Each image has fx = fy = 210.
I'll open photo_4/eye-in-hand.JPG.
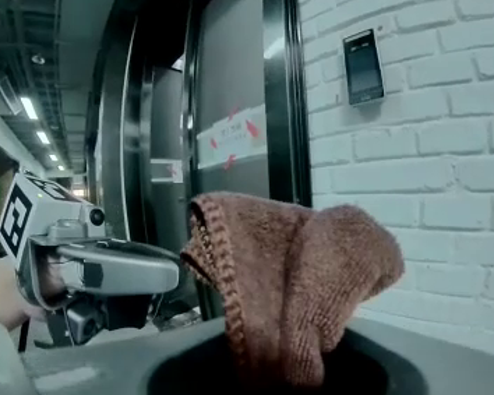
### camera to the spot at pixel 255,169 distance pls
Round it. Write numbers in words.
eighty-seven centimetres

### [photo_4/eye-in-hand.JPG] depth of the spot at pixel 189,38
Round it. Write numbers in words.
one hundred nineteen centimetres

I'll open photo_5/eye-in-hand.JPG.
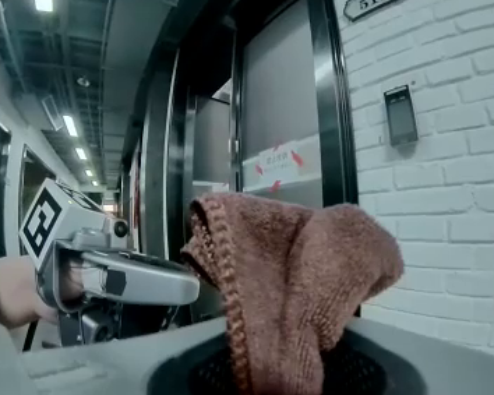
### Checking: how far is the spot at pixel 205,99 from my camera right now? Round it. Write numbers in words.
two hundred twenty-five centimetres

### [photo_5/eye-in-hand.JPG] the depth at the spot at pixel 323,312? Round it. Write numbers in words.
seven centimetres

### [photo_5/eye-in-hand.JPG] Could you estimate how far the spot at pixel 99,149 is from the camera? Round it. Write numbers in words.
five hundred forty-two centimetres

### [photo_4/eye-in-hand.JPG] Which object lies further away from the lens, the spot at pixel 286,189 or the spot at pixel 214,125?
the spot at pixel 214,125

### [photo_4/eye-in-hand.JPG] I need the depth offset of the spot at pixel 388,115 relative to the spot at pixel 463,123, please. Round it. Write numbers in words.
ten centimetres

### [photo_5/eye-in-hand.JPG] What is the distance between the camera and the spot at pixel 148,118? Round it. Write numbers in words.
two hundred thirty-six centimetres

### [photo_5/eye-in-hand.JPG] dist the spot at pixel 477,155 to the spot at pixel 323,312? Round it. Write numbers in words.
fifty-two centimetres

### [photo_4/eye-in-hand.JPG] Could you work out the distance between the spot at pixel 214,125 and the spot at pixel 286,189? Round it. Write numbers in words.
seventy-eight centimetres

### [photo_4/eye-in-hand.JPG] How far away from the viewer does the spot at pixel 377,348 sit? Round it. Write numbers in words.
six centimetres

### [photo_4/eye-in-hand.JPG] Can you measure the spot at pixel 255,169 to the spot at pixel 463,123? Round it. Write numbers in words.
seventy-two centimetres

